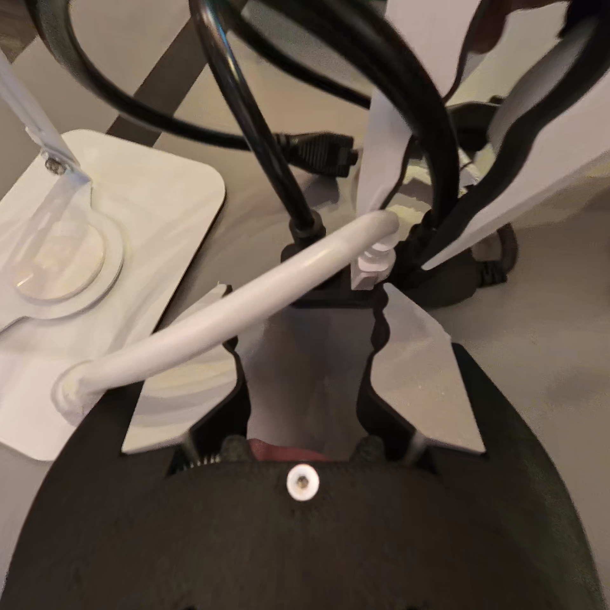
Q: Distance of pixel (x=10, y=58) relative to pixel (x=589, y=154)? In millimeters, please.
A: They're about 2434 millimetres apart.
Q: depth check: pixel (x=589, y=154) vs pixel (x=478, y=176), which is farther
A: That would be pixel (x=478, y=176).
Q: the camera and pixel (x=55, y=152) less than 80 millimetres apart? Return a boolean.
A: false
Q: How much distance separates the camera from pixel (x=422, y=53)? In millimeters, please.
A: I'd say 64 millimetres.
